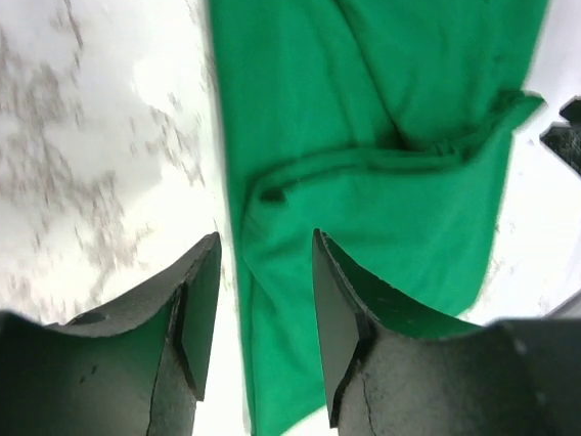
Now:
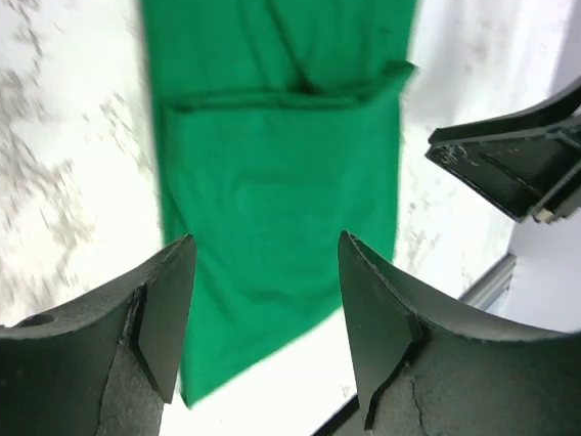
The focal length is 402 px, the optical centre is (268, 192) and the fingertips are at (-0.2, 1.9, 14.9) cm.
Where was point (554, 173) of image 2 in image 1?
out of view
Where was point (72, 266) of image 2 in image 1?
[108, 290]
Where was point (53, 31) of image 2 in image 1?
[98, 15]
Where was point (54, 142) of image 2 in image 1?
[94, 152]
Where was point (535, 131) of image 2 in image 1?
out of view
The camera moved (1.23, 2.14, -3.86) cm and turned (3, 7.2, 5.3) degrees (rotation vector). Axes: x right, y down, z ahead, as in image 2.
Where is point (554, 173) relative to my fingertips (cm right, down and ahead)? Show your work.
Same point in image 1: out of view, so can't triangulate
Estimated depth: about 27.0 cm
Right of the camera: about 19.5 cm
Down from the camera: about -1.3 cm
From the fingertips = (right, down, depth) - fingertips = (19.5, -1.3, 27.0) - (-0.2, 1.9, 14.9) = (19.7, -3.2, 12.1) cm
Would closing now pinch that exact spot? no
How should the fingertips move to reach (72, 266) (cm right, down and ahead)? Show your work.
Same point in image 1: (108, 290)
Lens distortion: small
With the camera's turn undone = (108, 290) rotated by (-3, -7.2, -5.3) degrees = (55, 337)
Disparity in y = 337 - 266 = 71 px
Pixels from centre = 337 - 192 = 145 px
Depth = (focal length * move down - pixels from centre * move ahead) / disparity = (402 * 2.14 - 145 * (-3.86)) / 71 = (860.28 - (-559.7)) / 71 = 1419.98 / 71 = 20.0 cm
Right of the camera = (x - centre x) * depth / focal length = (72 - 268) * 20.0 / 402 = -9.8 cm
Down from the camera = (y - centre y) * depth / focal length = (266 - 192) * 20.0 / 402 = 3.7 cm
From the fingertips = (right, down, depth) - fingertips = (-9.8, 3.7, 20.0) - (-0.2, 1.9, 14.9) = (-9.6, 1.8, 5.1) cm
Would closing now pinch that exact spot? no
